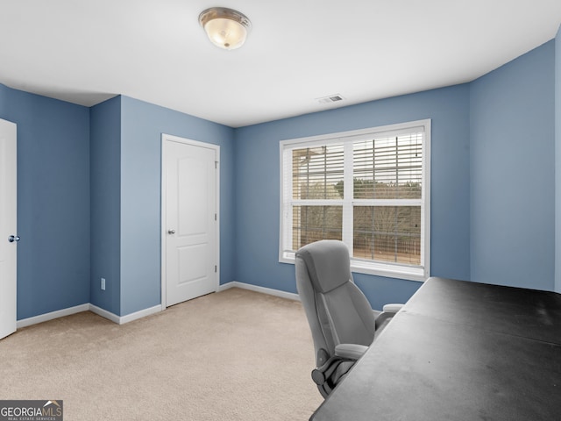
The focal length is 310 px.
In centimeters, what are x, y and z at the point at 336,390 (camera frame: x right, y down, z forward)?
(15, 48, 82)

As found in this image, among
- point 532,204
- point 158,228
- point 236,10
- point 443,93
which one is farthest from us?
point 158,228

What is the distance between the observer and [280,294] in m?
4.40

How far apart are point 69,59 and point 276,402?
3111 mm

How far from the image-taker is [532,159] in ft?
7.96

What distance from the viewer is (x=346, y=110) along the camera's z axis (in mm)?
3822

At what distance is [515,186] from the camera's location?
2.55 metres

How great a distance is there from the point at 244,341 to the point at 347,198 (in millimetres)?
2052

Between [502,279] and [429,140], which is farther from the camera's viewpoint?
[429,140]

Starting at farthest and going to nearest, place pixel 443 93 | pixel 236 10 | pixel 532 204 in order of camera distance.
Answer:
pixel 443 93 → pixel 532 204 → pixel 236 10

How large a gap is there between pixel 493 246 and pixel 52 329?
4.42 meters

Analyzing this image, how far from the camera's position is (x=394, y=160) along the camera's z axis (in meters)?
3.57

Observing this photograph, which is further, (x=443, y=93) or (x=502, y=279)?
(x=443, y=93)

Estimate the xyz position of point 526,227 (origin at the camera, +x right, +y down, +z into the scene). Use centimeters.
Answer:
(196, 14, 246)

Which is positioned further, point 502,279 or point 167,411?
point 502,279

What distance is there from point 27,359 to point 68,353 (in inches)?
11.6

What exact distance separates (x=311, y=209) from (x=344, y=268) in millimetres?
2381

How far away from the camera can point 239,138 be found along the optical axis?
4855mm

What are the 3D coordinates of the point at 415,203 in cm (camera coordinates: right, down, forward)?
(149, -7, 342)

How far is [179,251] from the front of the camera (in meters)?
4.08

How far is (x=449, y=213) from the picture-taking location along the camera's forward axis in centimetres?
319

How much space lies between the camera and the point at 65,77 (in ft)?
9.66

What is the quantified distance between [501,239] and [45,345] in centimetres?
422
